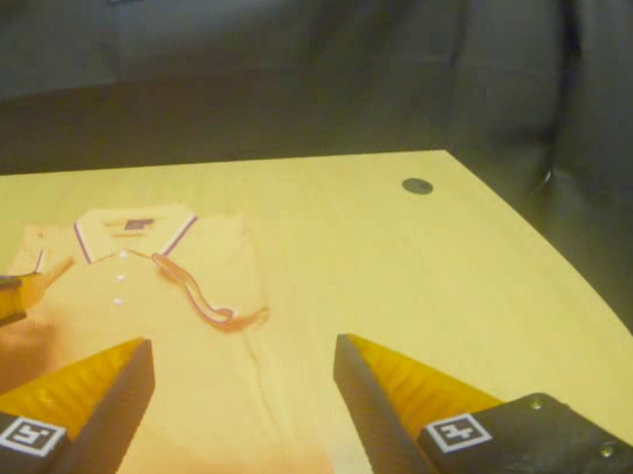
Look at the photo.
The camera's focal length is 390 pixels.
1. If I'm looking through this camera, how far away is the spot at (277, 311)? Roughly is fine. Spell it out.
Three hundred eighty-eight millimetres
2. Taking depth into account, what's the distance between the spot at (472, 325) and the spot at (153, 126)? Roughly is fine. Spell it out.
Six hundred three millimetres
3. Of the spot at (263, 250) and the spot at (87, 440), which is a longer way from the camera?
The spot at (263, 250)
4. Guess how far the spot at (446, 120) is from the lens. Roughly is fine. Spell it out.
Seven hundred twelve millimetres
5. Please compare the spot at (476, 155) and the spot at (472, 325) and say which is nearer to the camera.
The spot at (472, 325)
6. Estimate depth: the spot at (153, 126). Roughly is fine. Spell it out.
Five hundred ninety millimetres
